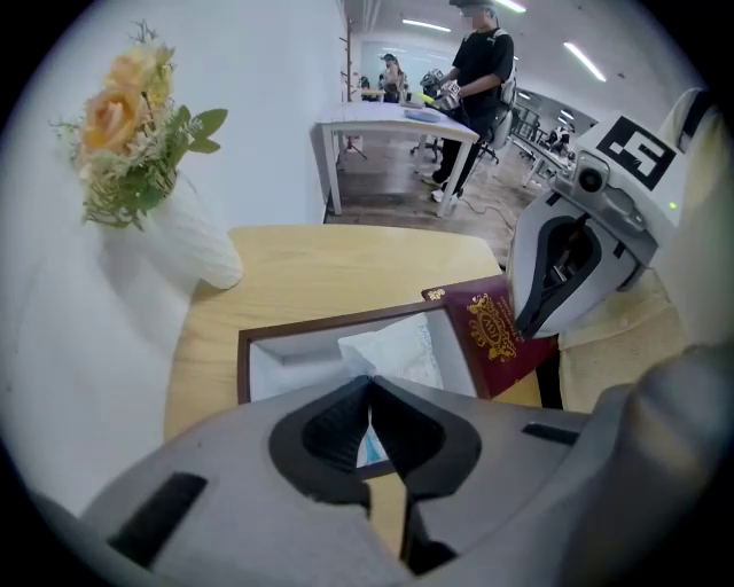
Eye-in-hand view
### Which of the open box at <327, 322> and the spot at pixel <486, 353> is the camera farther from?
The spot at pixel <486, 353>

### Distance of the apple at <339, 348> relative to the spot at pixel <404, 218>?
No apple visible

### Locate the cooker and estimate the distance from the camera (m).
Not in view

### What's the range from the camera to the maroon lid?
0.205 m

